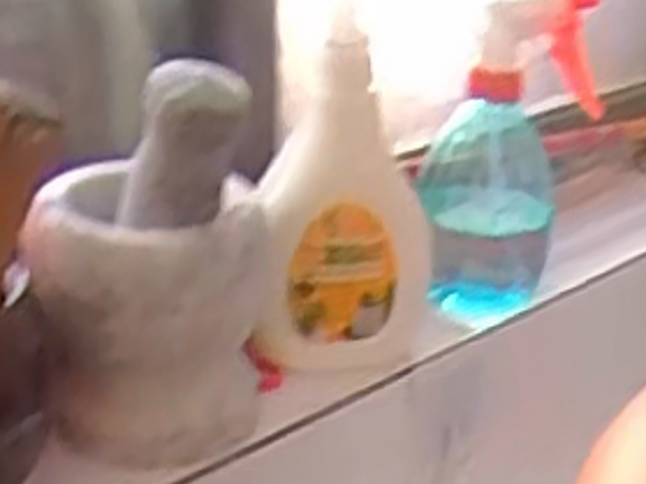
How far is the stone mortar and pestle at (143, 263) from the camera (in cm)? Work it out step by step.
Opposite edges: (153, 68), (203, 461)
Actual size ~ 17.2 cm
Apparent size = sqrt((203 - 153)**2 + (461 - 68)**2) = 396 px
Focal length ~ 1300 px
Depth = focal length * actual size / apparent size = 1300 * 17.2 / 396 = 56.5 cm
